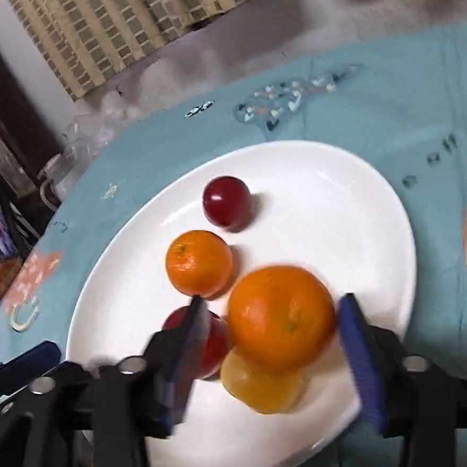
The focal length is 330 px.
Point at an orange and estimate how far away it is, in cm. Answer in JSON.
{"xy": [281, 317], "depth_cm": 11.0}
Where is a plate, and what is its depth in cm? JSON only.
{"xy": [328, 214], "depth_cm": 21.3}
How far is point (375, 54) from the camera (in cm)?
34.7
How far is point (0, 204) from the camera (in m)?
1.309
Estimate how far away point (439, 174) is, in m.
0.194
